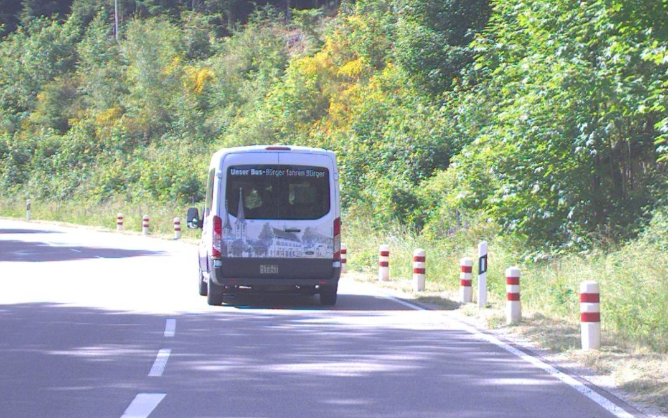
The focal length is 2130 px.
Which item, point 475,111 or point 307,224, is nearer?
point 307,224

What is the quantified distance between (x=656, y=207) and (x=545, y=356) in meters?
12.5

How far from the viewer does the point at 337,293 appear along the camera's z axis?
32.7 metres

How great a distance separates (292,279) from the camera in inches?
1250

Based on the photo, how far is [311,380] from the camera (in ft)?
63.6

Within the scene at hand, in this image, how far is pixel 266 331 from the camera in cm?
2646

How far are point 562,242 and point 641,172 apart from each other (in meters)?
3.54

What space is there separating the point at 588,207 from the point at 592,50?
8.42ft

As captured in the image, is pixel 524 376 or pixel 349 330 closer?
pixel 524 376

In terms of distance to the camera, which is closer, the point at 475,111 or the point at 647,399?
the point at 647,399

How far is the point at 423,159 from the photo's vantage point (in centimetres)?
6073

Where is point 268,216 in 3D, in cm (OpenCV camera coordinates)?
(-97, 11, 3169)

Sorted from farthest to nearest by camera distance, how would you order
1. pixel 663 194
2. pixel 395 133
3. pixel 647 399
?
pixel 395 133 → pixel 663 194 → pixel 647 399

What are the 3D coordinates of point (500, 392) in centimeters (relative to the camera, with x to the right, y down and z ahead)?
(142, 156, 1823)

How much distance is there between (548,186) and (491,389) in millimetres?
17915

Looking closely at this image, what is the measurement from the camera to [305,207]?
31784 millimetres

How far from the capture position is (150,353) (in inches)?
902

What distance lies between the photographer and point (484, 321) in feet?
94.6

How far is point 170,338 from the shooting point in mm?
25044

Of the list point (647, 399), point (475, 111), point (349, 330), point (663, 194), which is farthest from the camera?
point (475, 111)

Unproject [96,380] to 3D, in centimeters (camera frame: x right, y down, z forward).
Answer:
(-216, 154, 1946)

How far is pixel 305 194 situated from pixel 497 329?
17.5 ft

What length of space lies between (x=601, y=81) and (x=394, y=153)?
39.6 meters
